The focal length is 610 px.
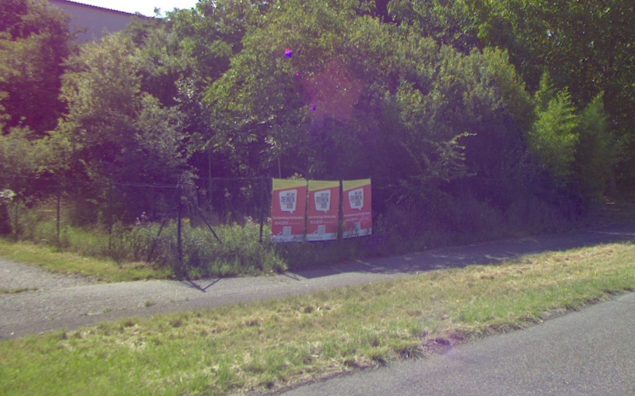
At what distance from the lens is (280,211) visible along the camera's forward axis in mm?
11972

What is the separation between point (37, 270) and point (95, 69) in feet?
34.6

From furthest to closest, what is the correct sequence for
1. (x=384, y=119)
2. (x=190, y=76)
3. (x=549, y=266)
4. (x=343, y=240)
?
1. (x=190, y=76)
2. (x=384, y=119)
3. (x=343, y=240)
4. (x=549, y=266)

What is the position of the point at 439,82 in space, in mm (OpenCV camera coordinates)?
(3583, -3240, 17627)

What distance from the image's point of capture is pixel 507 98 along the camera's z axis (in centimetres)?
1775

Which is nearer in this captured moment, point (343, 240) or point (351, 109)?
point (343, 240)

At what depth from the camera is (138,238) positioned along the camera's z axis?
12.0 metres

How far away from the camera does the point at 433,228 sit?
14.8 m

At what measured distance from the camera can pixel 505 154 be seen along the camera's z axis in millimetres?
18501

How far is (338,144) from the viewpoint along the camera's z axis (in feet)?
58.5

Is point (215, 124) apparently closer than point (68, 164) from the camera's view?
Yes

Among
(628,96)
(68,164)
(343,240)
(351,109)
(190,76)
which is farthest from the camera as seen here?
(628,96)

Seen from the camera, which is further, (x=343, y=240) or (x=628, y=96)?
(x=628, y=96)

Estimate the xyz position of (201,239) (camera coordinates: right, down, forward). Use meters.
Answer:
(-2.01, 0.69, 10.76)

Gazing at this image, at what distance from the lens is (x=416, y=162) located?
18.4 meters

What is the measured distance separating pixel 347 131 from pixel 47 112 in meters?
17.4

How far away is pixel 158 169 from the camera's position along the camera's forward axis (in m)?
17.9

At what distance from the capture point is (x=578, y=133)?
20.3 meters

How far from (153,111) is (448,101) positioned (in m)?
8.69

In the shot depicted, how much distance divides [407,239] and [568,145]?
7.69 meters

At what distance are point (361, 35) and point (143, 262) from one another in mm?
8081

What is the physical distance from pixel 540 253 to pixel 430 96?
6270 mm

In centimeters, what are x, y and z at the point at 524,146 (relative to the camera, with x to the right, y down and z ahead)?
(640, -152, 1866)
